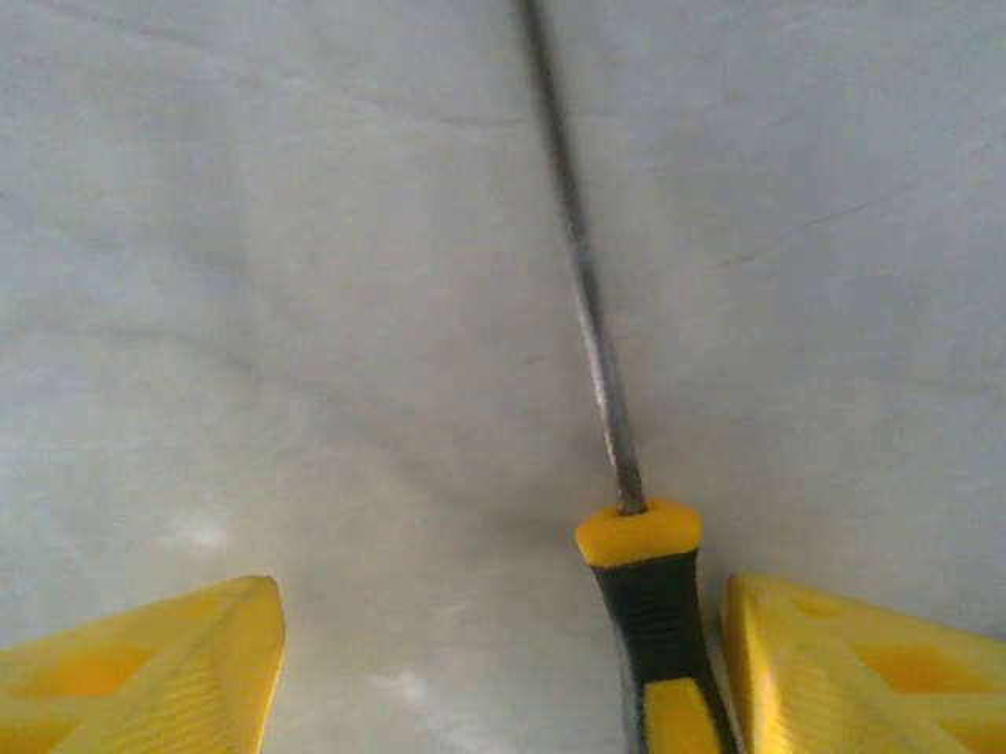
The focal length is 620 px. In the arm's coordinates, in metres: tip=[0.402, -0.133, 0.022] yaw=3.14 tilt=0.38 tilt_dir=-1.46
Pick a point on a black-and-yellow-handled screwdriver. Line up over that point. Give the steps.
Black-and-yellow-handled screwdriver: pixel (648, 605)
Going straight down, the gripper lands at: (500, 603)
Gap right in the picture ≈ 0.021 m
Gap up in the picture ≈ 0.004 m
Picture right, in the arm's axes = (cos(yaw), sin(yaw)) = (cos(3.14), sin(3.14)) = (-1.000, 0.002)
Picture up, in the arm's axes = (-sin(yaw), cos(yaw)) = (-0.002, -1.000)
Move = gap right × picture right + gap up × picture up = 0.021 × (-1.000, 0.002) + 0.004 × (-0.002, -1.000) = (-0.021, -0.004) m
Goal = tip + move = (0.402, -0.133) + (-0.021, -0.004) = (0.381, -0.137) m
Distance to move = √((-0.021)² + (-0.004)²) = 0.021 m
Lined up to begin with (within 0.02 m)? 0.021 ≥ 0.02, so no
